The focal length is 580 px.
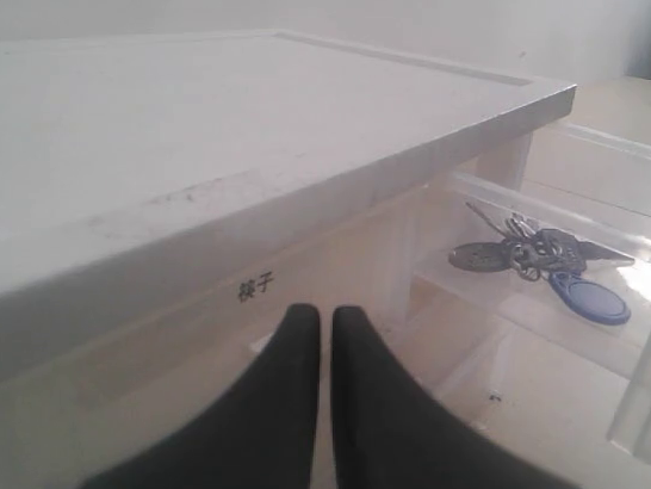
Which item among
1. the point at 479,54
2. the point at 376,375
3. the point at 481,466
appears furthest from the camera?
the point at 479,54

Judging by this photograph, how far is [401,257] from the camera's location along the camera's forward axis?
0.211 m

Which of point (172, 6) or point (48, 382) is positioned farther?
point (172, 6)

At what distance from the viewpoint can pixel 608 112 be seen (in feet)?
4.137

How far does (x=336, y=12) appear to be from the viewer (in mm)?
691

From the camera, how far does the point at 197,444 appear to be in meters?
0.068

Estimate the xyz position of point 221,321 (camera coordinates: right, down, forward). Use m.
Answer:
(-0.026, 0.019, 0.151)

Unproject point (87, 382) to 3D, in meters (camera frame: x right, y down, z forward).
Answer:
(-0.050, 0.029, 0.127)

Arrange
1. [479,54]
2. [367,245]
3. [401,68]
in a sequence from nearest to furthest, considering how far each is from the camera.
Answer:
1. [367,245]
2. [401,68]
3. [479,54]

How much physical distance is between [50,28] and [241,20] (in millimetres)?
194

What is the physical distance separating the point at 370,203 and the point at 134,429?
0.083 meters

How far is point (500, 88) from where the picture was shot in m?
0.266

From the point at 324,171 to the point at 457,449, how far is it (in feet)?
0.315

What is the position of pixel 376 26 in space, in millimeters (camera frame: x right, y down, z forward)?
(66, -285, 754)

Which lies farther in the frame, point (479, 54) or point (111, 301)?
point (479, 54)

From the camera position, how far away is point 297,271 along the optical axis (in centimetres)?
16.9

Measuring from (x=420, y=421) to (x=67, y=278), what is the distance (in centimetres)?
6.6

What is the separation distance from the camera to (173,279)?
0.121 meters

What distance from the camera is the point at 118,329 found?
114 millimetres

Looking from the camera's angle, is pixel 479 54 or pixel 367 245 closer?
pixel 367 245

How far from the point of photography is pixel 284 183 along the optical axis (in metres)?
0.143
